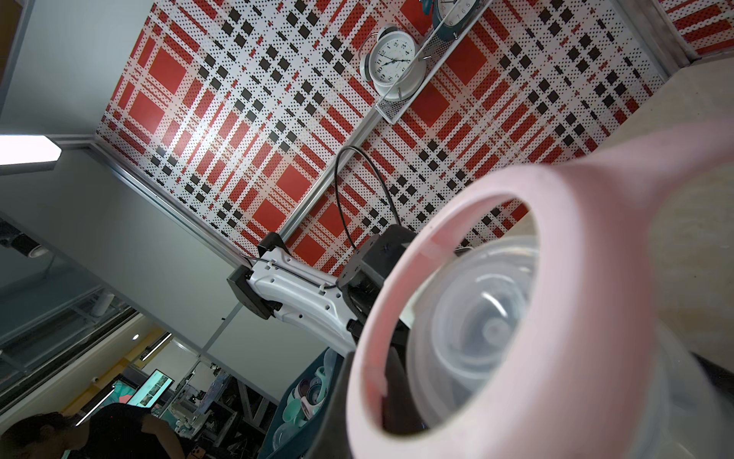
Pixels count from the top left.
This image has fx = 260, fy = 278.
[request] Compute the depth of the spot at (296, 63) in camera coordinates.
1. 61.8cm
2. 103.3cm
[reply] 1.
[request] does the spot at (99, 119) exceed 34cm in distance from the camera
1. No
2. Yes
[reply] 2.
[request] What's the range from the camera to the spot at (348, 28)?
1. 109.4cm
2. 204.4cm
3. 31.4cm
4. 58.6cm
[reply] 4.
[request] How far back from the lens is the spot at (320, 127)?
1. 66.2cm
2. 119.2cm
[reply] 1.
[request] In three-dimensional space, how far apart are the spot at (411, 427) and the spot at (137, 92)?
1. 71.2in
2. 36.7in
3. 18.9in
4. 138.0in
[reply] 2.
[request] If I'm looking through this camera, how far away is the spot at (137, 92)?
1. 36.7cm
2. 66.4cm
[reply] 2.
